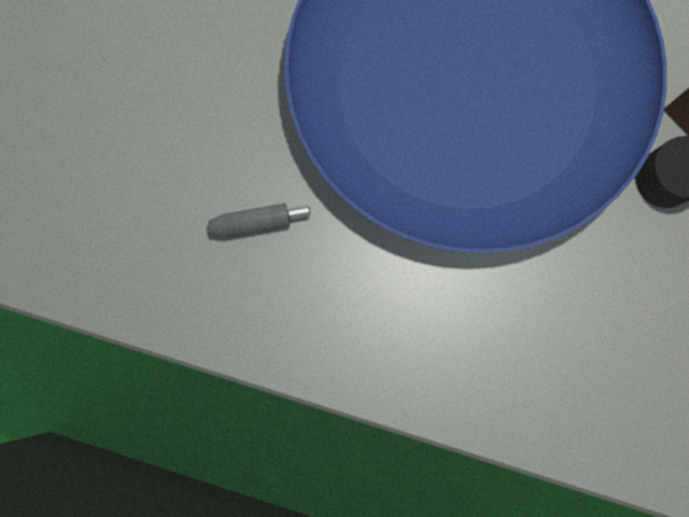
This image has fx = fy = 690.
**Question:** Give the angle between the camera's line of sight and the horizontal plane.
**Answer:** 81°.

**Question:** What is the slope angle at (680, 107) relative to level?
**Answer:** 90°.

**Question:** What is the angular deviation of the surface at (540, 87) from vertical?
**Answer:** 90°.

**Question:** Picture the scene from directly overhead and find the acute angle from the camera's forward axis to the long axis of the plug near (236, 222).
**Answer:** 80°.

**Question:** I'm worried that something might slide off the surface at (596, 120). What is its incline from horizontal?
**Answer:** 24°.

